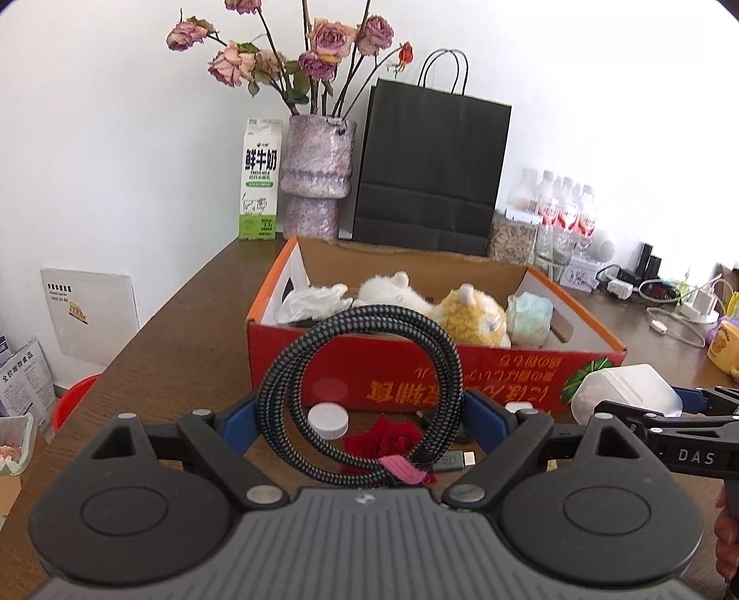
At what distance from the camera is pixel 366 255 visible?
44.1 centimetres

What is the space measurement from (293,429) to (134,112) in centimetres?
82.7

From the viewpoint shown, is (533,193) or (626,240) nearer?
(533,193)

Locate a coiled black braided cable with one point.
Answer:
[451,369]

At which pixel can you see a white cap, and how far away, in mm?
(328, 420), 237 mm

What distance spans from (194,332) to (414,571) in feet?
1.135

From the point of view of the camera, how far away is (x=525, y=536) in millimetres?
44

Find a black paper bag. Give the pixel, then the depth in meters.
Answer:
(430, 171), 0.584 meters

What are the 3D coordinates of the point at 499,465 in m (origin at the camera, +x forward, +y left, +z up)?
(0.068, -0.030, -0.035)

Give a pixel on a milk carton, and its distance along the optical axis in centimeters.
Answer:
(260, 180), 59.4 centimeters

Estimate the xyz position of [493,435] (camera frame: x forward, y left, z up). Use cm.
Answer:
(10.6, -4.3, -4.3)

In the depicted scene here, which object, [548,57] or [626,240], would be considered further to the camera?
[626,240]

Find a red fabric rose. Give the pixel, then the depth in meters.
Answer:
[384,441], 0.195 meters

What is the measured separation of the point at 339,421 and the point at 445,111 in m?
0.558

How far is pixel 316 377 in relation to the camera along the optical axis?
0.791 feet

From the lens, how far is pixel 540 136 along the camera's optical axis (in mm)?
641

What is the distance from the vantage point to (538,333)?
1.176ft

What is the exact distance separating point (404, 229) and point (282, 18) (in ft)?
1.773

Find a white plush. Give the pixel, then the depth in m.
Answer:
(393,291), 0.297 m

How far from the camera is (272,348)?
22.8 cm

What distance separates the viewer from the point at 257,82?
46.1 centimetres

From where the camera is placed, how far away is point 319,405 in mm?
250

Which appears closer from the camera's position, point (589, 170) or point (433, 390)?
point (433, 390)
